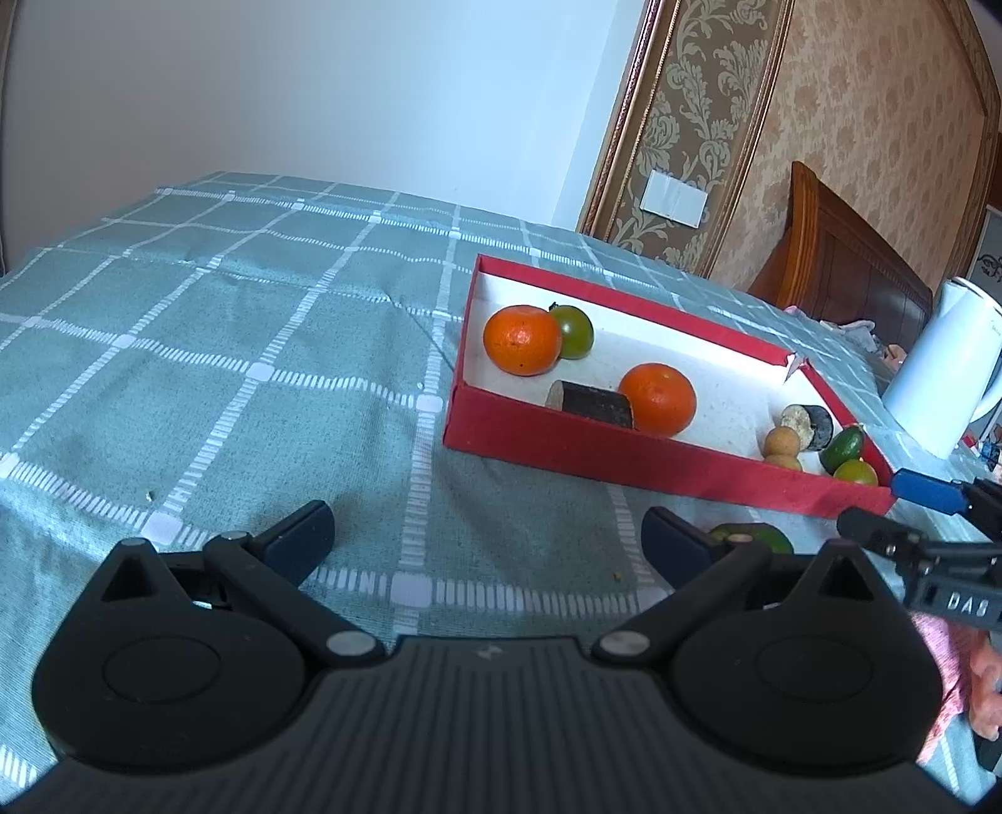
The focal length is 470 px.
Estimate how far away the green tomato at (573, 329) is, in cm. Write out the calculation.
Real size: about 3.5 cm
Edges: (568, 305), (580, 358)
Size in pixels = sqrt((580 - 568)^2 + (358 - 305)^2) = 54 px
Distance from the camera = focal length * real size / size in pixels = 470 * 3.5 / 54 = 30.5 cm
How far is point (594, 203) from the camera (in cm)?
84.3
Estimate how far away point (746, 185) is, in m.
0.980
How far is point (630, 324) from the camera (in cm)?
36.4
